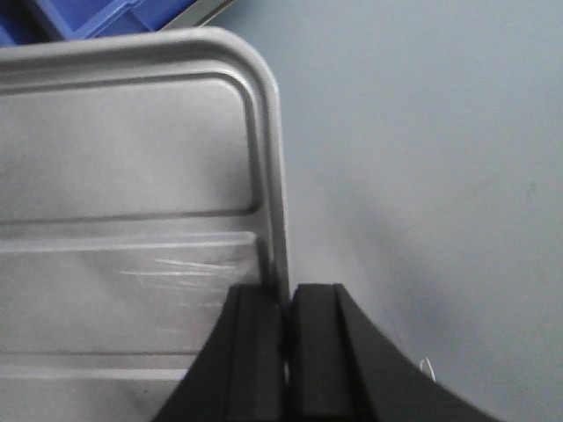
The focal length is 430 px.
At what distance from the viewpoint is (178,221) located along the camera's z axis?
0.112 m

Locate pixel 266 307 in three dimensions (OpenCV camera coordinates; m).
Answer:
(-0.004, 0.025, 0.096)

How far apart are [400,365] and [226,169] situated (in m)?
0.058

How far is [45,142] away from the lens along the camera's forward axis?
0.104m

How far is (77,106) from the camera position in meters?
0.100

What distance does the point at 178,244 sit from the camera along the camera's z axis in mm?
116

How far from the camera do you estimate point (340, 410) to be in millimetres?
70

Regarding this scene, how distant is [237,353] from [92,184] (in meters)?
0.057

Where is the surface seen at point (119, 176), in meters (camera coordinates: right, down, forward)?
(-0.040, -0.005, 0.106)

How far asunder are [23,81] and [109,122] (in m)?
0.020

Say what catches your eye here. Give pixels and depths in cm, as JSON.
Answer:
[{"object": "tray", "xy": [123, 149], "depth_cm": 10.4}]

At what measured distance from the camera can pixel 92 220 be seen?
11.4cm

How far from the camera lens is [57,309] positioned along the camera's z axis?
130mm

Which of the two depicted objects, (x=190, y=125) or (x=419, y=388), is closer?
(x=419, y=388)

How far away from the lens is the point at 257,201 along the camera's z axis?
0.355 feet

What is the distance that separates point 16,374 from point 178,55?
0.396 ft

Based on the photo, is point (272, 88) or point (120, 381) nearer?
point (272, 88)

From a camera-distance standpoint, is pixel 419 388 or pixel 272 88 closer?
pixel 419 388
